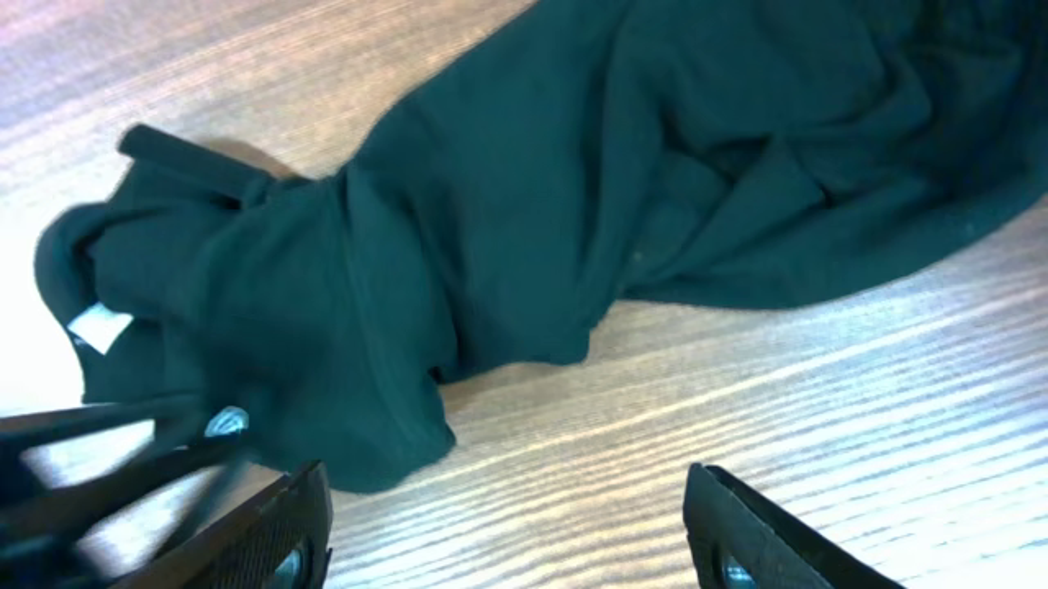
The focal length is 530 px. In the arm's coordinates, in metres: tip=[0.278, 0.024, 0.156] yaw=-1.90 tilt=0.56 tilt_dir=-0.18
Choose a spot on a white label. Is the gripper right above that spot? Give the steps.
White label: at (100, 324)
Where the gripper would land: (551, 407)
Gap right in the picture ≈ -0.218 m
Gap up in the picture ≈ 0.039 m
Picture right, in the arm's axes = (cos(yaw), sin(yaw)) = (cos(-1.90), sin(-1.90)) = (-0.323, -0.946)
Picture up, in the arm's axes = (-sin(yaw), cos(yaw)) = (0.946, -0.323)
Move = gap right × picture right + gap up × picture up = -0.218 × (-0.323, -0.946) + 0.039 × (0.946, -0.323) = (0.107, 0.194) m
Goal = tip + move = (0.278, 0.024) + (0.107, 0.194) = (0.385, 0.218) m
Distance to move = √(0.107² + 0.194²) = 0.222 m
Lined up (within 0.02 m)? 0.222 ≥ 0.02, so no
